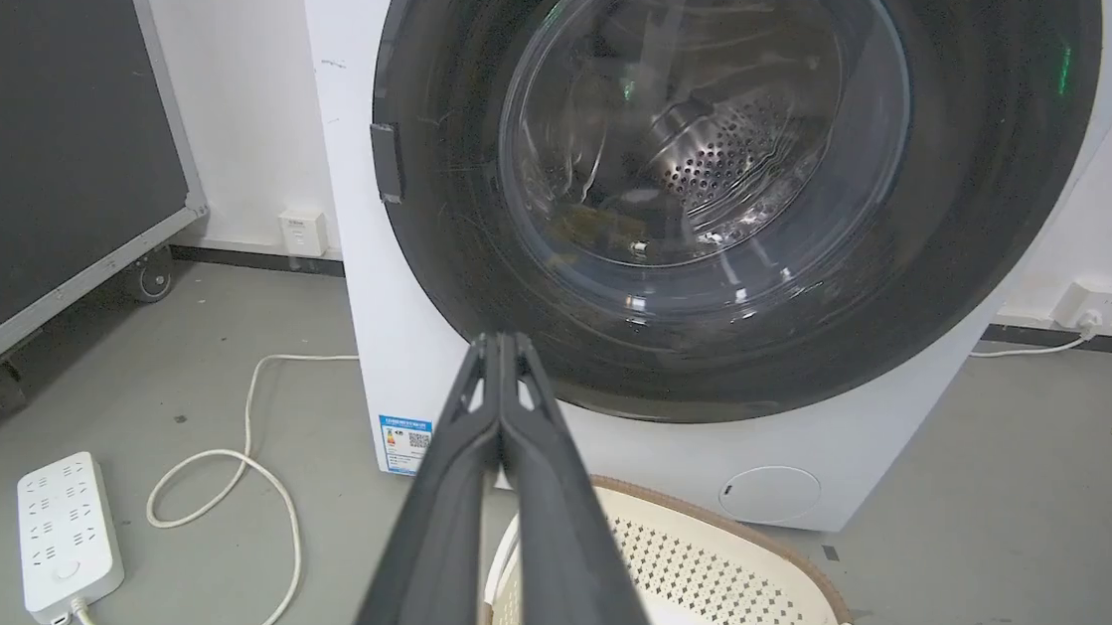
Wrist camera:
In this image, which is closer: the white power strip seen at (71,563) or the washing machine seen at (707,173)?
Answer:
The washing machine.
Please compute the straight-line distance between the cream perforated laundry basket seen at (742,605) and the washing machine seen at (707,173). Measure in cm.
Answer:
44.7cm.
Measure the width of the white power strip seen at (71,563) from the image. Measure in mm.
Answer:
111mm.
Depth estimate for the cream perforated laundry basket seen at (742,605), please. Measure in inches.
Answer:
19.9in.
